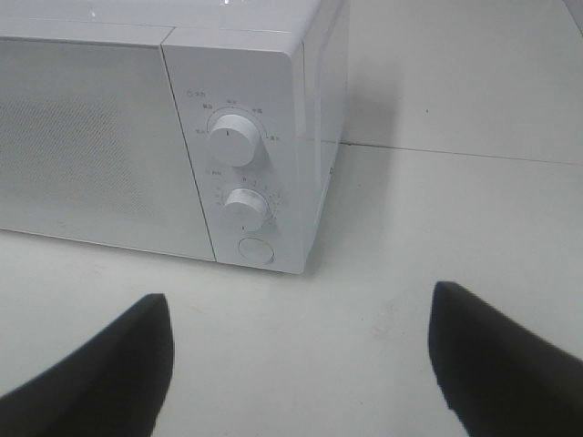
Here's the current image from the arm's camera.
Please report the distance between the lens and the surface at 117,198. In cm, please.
44.8 centimetres
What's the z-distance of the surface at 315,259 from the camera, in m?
0.487 metres
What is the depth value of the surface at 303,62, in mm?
333 millimetres
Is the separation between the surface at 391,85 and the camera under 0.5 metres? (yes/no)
No
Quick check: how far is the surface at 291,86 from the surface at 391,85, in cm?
47.3 centimetres
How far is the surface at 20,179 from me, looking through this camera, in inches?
18.0 inches
